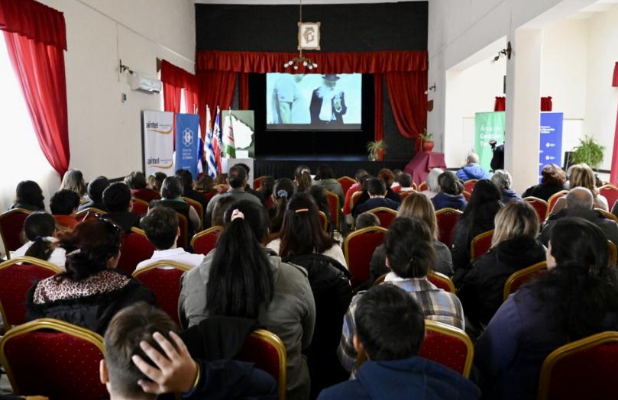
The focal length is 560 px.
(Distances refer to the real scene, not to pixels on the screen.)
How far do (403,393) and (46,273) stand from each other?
2.07 meters

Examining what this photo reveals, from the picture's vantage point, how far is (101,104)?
8.48 metres

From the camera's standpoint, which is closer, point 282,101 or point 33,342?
point 33,342

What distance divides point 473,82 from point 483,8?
12.7ft

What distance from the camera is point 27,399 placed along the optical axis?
1.58 meters

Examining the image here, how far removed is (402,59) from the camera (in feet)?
46.6

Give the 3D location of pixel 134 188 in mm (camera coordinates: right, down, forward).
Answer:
(-1809, -115, 5802)

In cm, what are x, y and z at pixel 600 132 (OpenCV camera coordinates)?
(645, -150, 1253)

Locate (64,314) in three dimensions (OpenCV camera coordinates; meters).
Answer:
(-0.89, 0.42, 2.03)

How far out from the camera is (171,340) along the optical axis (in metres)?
1.25

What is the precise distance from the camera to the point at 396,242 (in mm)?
2179

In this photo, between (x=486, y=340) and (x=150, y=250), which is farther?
(x=150, y=250)

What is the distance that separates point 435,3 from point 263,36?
4267 millimetres

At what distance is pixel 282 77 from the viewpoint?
49.5 feet

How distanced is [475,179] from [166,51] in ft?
23.8

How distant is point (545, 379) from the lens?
1773 millimetres

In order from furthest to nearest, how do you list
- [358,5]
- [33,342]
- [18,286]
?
[358,5]
[18,286]
[33,342]

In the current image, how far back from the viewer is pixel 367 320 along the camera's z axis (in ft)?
4.65

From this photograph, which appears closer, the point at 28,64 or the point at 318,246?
the point at 318,246

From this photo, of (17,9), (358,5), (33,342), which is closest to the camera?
(33,342)

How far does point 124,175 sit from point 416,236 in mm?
8176

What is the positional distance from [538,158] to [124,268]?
646cm

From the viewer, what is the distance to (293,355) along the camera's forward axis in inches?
83.4
